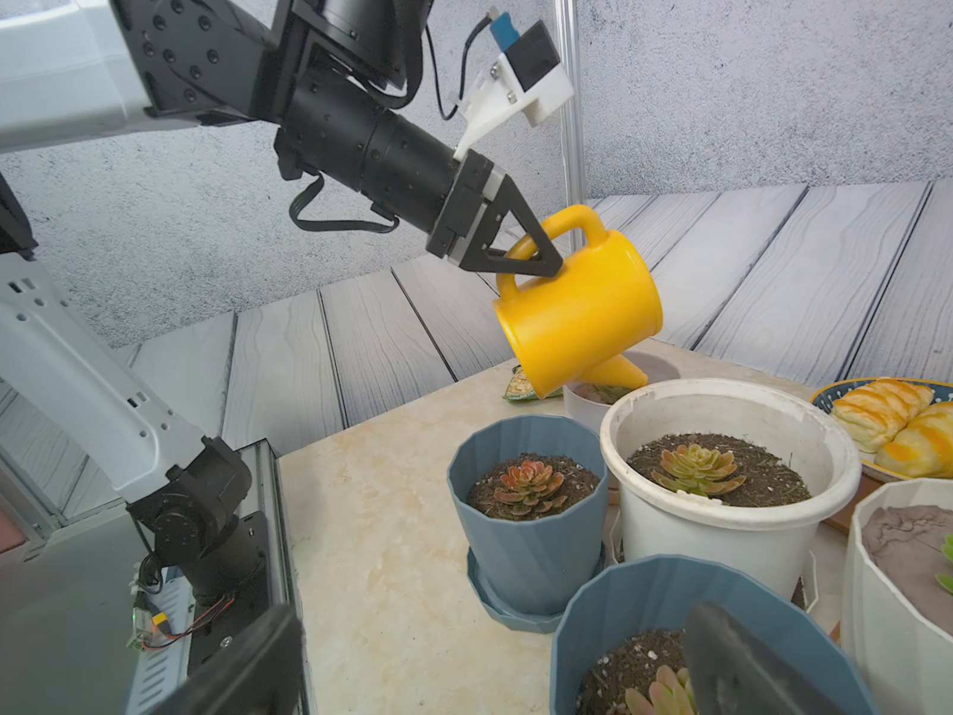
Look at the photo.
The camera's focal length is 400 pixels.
[request] In order to align with the yellow watering can, should the arm translate left or right? Reply in plain English.
[reply] With respect to the fingers, the yellow watering can is located on the right.
[request] How far ahead along the tool axis is the yellow watering can from the TCP? Use centimetres. No need to be exact. Reply in plain English.
[reply] Measured along the approach axis, the fingertips are short of the yellow watering can by 24 centimetres.
